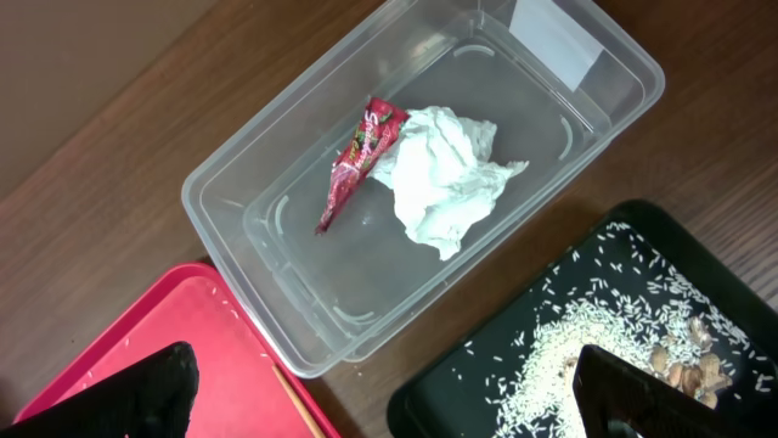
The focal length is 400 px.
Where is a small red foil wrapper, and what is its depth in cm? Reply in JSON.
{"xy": [377, 134], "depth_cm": 35.5}
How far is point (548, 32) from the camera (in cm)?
31.5
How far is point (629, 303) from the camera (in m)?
0.33
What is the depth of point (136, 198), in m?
0.44
